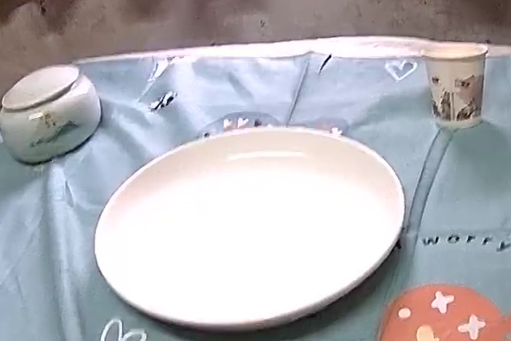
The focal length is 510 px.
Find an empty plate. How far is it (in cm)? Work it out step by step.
Position in the image: (248, 227)
Edges: (96, 259), (404, 198)
Apparent size = √((404 - 96)² + (259 - 198)²) = 314 px
Real size ≈ 24.9 cm
Depth = focal length · real size / apparent size = 510 · 24.9 / 314 = 40.4 cm
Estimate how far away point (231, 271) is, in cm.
38.5
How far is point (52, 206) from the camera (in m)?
0.463
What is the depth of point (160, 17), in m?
1.196
